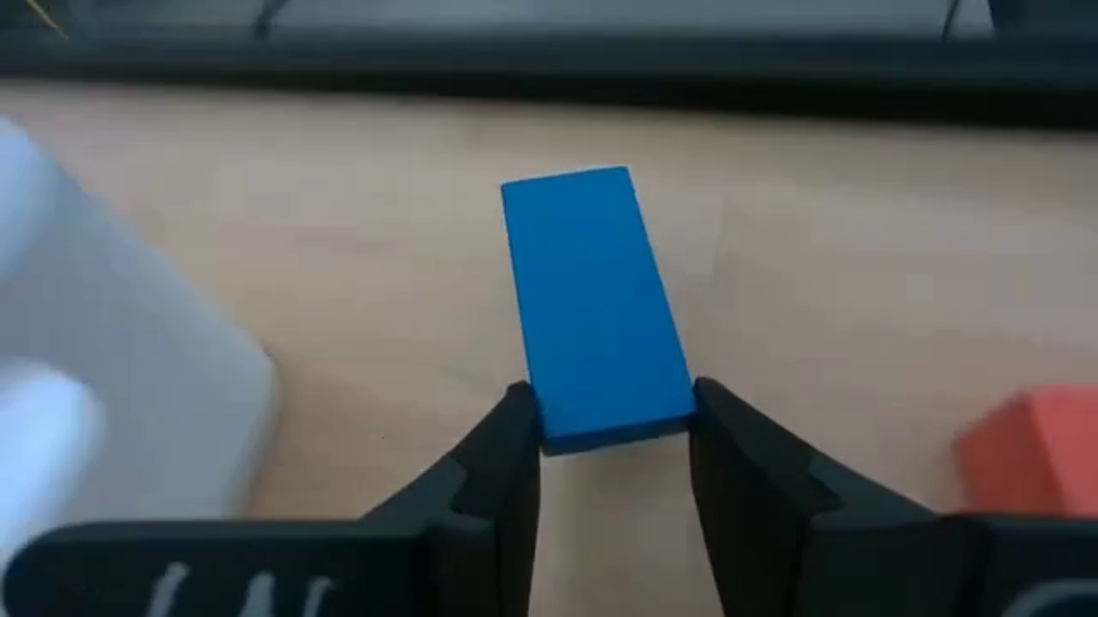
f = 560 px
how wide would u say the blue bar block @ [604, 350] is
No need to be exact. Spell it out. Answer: Three centimetres
